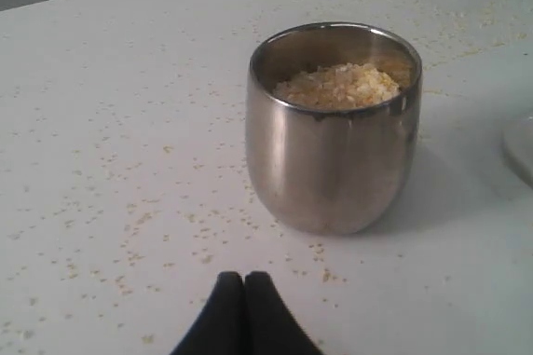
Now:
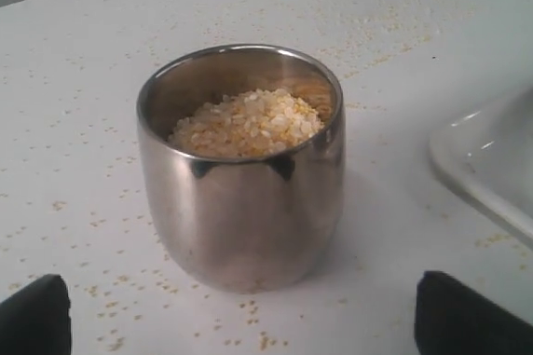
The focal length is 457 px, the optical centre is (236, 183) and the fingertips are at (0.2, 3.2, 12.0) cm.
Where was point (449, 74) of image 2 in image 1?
out of view
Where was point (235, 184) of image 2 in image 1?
[320, 132]
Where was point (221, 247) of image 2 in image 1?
[302, 186]
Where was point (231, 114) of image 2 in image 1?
[323, 81]
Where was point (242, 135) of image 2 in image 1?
[330, 98]
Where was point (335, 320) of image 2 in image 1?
[392, 269]
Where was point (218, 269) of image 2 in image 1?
[296, 205]
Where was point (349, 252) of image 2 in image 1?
[411, 216]
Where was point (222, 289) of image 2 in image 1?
[295, 227]
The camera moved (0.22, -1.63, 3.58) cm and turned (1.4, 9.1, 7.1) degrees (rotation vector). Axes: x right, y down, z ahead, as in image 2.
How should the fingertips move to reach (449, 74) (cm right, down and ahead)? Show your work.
In image 1: out of view, so can't triangulate
Depth by eye ~ 29.0 cm
Right of the camera = (x - centre x) * depth / focal length = (449 - 236) * 29.0 / 457 = 13.5 cm
Down from the camera = (y - centre y) * depth / focal length = (74 - 183) * 29.0 / 457 = -6.9 cm
Offset = (right, down, depth) - fingertips = (13.5, -6.9, 29.0) - (0.2, 3.2, 12.0) = (13.3, -10.1, 17.0) cm
Between the fingers? no
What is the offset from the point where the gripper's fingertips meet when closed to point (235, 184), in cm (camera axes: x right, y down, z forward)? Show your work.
In image 1: (320, 132)
Lens distortion: small
Without the rotation = (320, 132) rotated by (-1.4, -9.1, -7.1) degrees = (240, 139)
Shift in y = 139 - 184 = -45 px
Pixels from centre = 139 - 183 = -44 px
Depth = (focal length * move down - pixels from centre * move ahead) / shift = (457 * (-1.63) - (-44) * 3.58) / (-45) = (-744.91 - (-157.52)) / (-45) = -587.39 / (-45) = 13.1 cm
Right of the camera = (x - centre x) * depth / focal length = (235 - 236) * 13.1 / 457 = 0.0 cm
Down from the camera = (y - centre y) * depth / focal length = (184 - 183) * 13.1 / 457 = 0.0 cm
Offset = (right, down, depth) - fingertips = (0.0, 0.0, 13.1) - (0.2, 3.2, 12.0) = (-0.2, -3.2, 1.1) cm
Between the fingers? no
